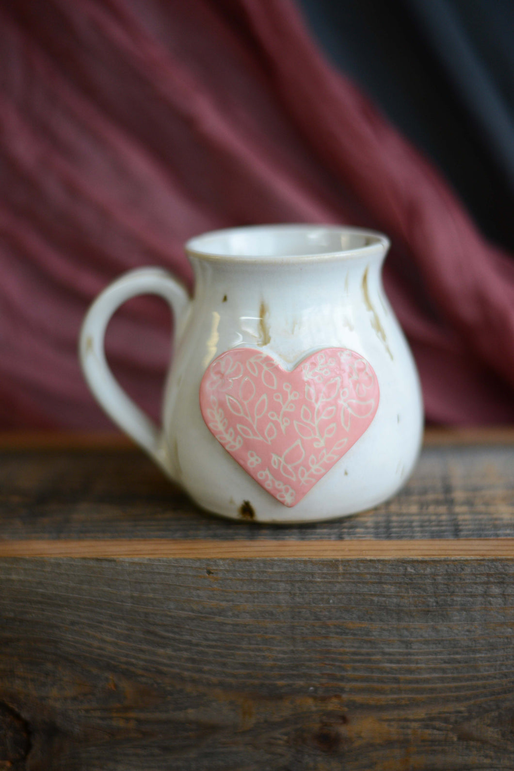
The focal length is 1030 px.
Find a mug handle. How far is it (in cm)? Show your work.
Position in the image: (99, 361)
Opposite edges: (125, 431), (132, 271)
Size in pixels = sqrt((132 - 125)**2 + (431 - 271)**2) = 160 px
Physical size ~ 6.2 cm
Depth = focal length * physical size / size in pixels = 1030 * 6.2 / 160 = 39.9 cm
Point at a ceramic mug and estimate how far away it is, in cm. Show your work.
Position in the image: (274, 376)
Opposite edges: (140, 269), (403, 482)
Size in pixels = sqrt((403 - 140)**2 + (482 - 269)**2) = 338 px
Physical size ~ 12.0 cm
Depth = focal length * physical size / size in pixels = 1030 * 12.0 / 338 = 36.6 cm
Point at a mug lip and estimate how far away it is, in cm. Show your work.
Position in the image: (290, 258)
Opposite edges: (185, 246), (390, 241)
Size in pixels = sqrt((390 - 185)**2 + (246 - 241)**2) = 205 px
Physical size ~ 7.4 cm
Depth = focal length * physical size / size in pixels = 1030 * 7.4 / 205 = 37.2 cm
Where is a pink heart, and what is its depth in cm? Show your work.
Position in the image: (288, 414)
Opposite edges: (203, 419), (377, 406)
Size in pixels = sqrt((377 - 203)**2 + (419 - 406)**2) = 174 px
Physical size ~ 6.1 cm
Depth = focal length * physical size / size in pixels = 1030 * 6.1 / 174 = 36.1 cm
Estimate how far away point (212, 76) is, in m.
0.457
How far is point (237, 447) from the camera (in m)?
0.361
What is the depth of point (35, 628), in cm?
37.0
